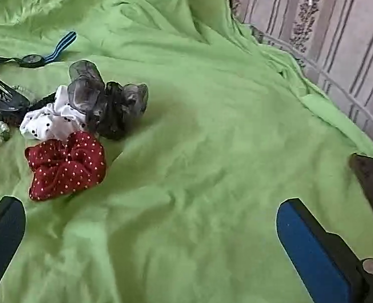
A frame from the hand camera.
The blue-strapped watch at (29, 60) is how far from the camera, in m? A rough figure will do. Close to 0.48 m.
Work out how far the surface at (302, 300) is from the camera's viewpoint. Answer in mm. Looks like 200 mm.
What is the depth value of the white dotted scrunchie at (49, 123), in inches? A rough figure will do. Roughly 12 in from the viewpoint.
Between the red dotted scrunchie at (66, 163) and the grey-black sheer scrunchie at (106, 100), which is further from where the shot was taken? The grey-black sheer scrunchie lies farther out.
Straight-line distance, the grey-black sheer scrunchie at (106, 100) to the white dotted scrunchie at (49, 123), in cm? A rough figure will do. Roughly 7 cm in a straight line.
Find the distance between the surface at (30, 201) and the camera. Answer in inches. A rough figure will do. The surface at (30, 201) sits about 10 in away.
